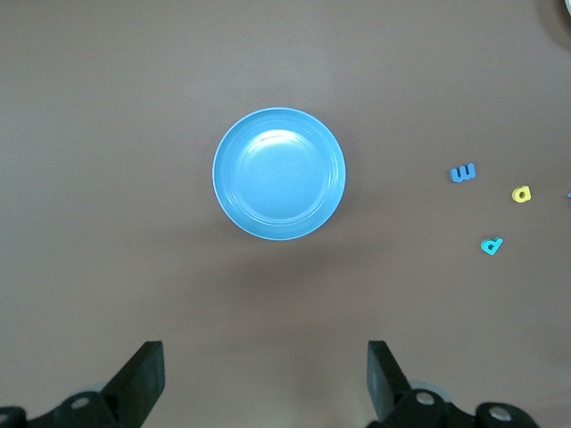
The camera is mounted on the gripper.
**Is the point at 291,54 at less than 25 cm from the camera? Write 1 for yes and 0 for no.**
0

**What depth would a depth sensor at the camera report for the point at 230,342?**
59.4 cm

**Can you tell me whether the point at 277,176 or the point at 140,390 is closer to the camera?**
The point at 140,390

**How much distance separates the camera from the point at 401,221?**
56.2 cm

